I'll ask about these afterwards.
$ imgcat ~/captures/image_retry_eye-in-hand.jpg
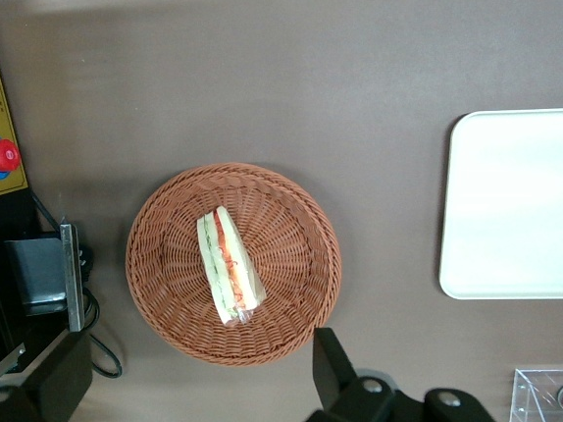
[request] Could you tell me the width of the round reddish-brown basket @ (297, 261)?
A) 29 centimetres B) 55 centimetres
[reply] A
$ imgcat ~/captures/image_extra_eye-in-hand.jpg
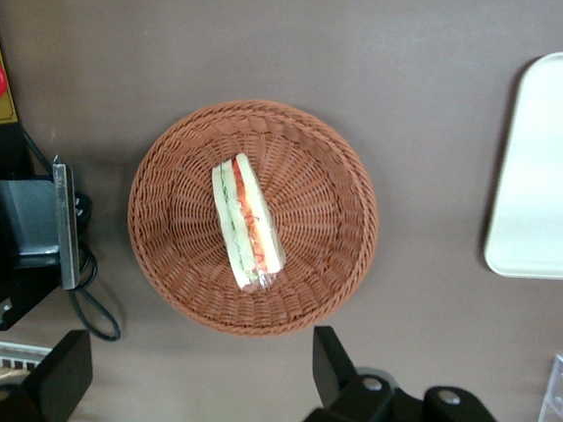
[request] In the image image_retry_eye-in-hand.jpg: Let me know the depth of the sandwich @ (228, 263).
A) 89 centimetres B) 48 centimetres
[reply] B
